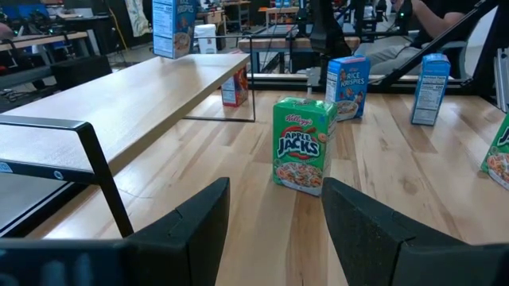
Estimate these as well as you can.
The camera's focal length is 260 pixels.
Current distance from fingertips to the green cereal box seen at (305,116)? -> It's 8.2 inches.
